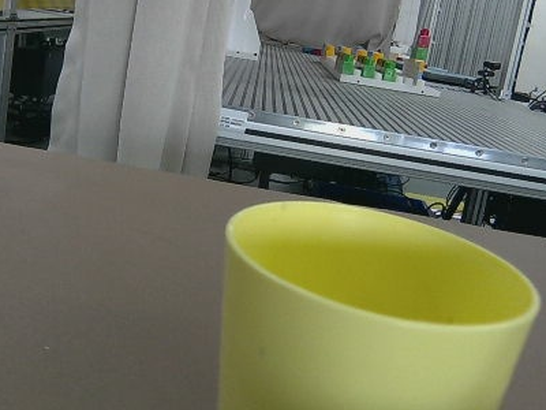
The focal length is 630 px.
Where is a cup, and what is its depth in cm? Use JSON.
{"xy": [376, 328], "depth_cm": 13.0}
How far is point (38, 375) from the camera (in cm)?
23.9
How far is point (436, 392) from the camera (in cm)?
13.3
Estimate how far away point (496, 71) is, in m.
2.272
